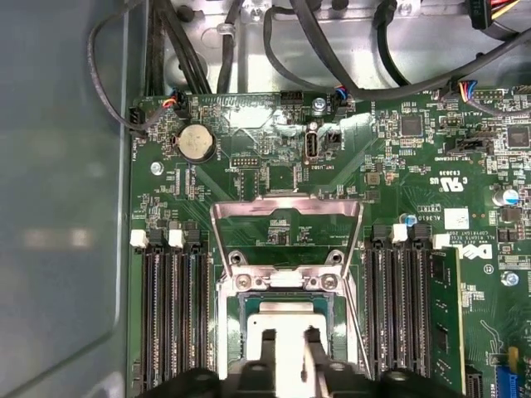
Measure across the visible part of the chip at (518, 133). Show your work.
Real span ≈ 1.2 cm
Edge pixels: (518, 126), (518, 147)
Apparent span = 147 - 126 = 21 px
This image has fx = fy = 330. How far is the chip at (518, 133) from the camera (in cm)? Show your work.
Distance from the camera = focal length * real span / apparent span = 330 * 1.2 / 21 = 18.9 cm
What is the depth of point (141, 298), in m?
0.18
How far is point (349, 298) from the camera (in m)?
0.17
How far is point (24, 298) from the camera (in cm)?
11.6
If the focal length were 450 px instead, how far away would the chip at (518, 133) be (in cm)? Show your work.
Distance from the camera = focal length * real span / apparent span = 450 * 1.2 / 21 = 25.7 cm
